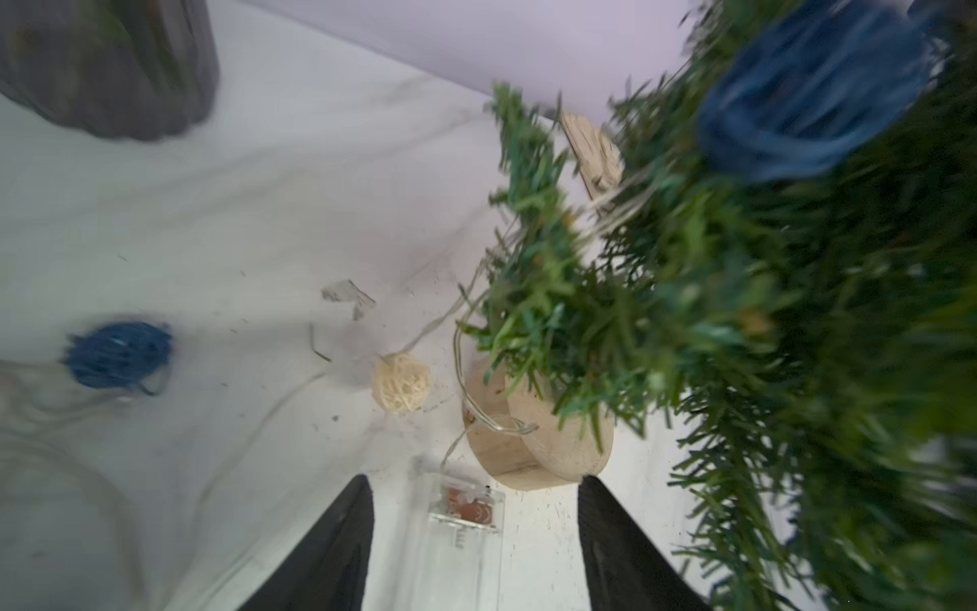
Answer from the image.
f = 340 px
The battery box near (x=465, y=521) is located 120 millimetres from the end effector's fingertips.
